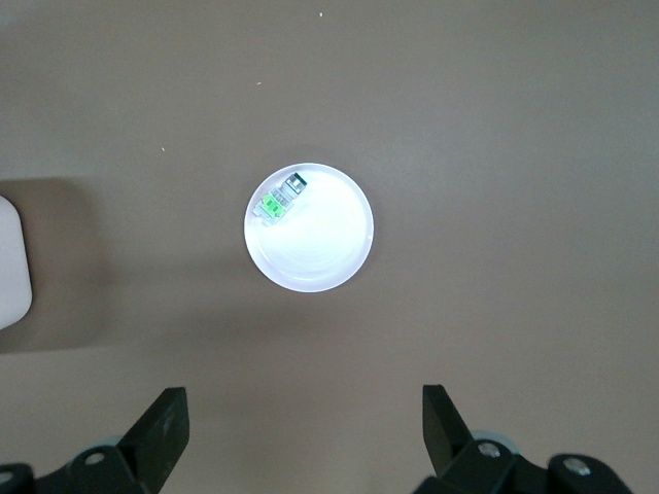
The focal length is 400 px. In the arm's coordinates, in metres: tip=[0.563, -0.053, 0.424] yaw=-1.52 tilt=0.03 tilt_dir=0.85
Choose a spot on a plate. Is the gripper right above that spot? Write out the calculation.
Plate: at (312, 251)
Spot straight below the gripper: (327, 261)
Error right in the picture ≈ -0.022 m
Error up in the picture ≈ 0.015 m
Picture right, in the arm's axes = (cos(yaw), sin(yaw)) = (cos(-1.52), sin(-1.52)) = (0.051, -0.999)
Picture up, in the arm's axes = (-sin(yaw), cos(yaw)) = (0.999, 0.051)
Move = error right × picture right + error up × picture up = -0.022 × (0.051, -0.999) + 0.015 × (0.999, 0.051) = (0.014, 0.023) m
Goal = tip + move = (0.563, -0.053) + (0.014, 0.023) = (0.577, -0.030) m
Length of the move = √(0.014² + 0.023²) = 0.027 m
Lined up (within 0.02 m)? 0.027 ≥ 0.02, so no
